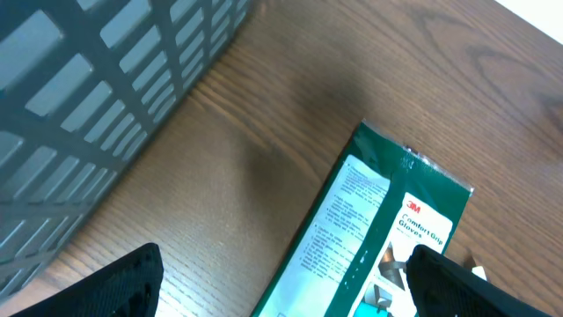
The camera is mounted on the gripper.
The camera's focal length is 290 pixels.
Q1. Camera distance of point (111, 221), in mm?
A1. 249

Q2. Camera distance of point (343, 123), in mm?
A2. 307

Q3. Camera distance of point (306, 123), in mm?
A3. 300

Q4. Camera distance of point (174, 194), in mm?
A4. 263

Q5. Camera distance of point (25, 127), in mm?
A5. 102

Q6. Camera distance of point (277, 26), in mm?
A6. 321

